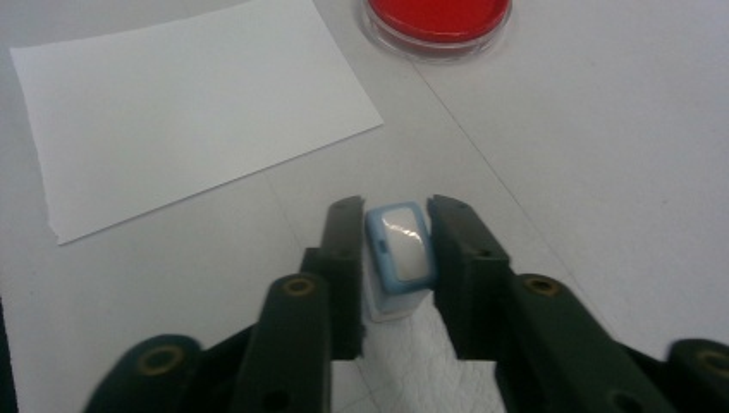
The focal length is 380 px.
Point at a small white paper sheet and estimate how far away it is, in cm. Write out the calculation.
Pixel: (176, 105)
Opposite edges: (36, 147), (331, 37)
Size in the image = √((331 − 36)² + (147 − 37)²) = 315 px
Real size ≈ 14.7 cm
Distance = focal length × real size / size in the image = 380 × 14.7 / 315 = 17.7 cm
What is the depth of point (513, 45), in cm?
20.1
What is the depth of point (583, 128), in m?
0.180
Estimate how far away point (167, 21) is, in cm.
19.9
